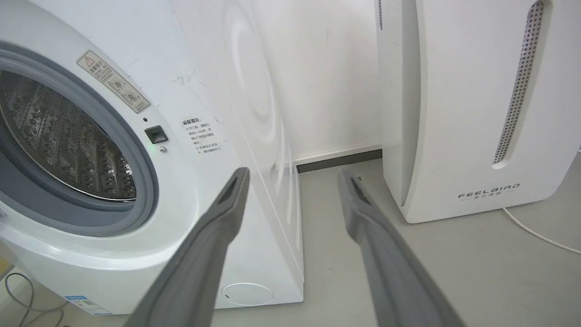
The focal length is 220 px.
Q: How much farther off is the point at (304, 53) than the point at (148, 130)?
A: 41.7 centimetres
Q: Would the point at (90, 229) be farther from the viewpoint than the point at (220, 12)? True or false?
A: true
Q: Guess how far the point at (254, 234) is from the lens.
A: 37.1 centimetres
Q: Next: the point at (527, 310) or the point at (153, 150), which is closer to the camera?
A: the point at (153, 150)
